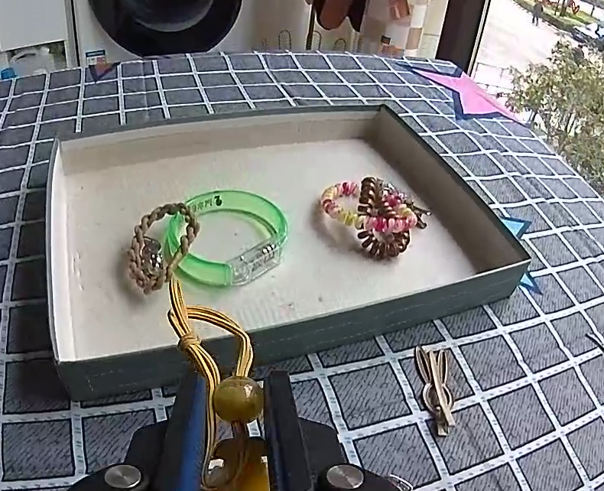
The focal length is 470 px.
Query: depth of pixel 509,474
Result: 0.214 metres.
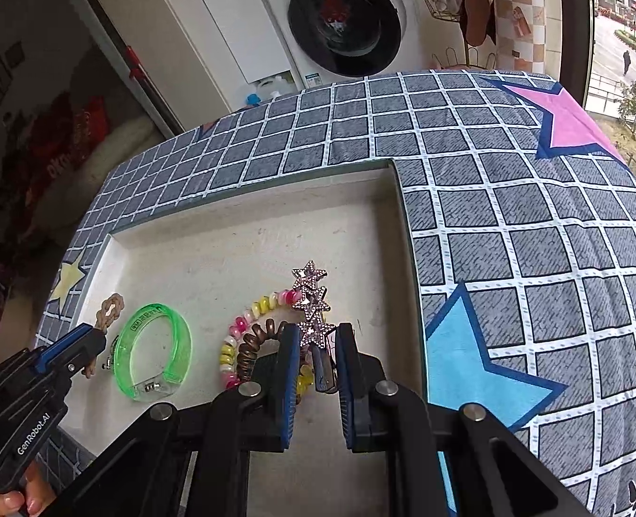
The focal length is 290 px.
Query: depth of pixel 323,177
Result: 0.190 metres.
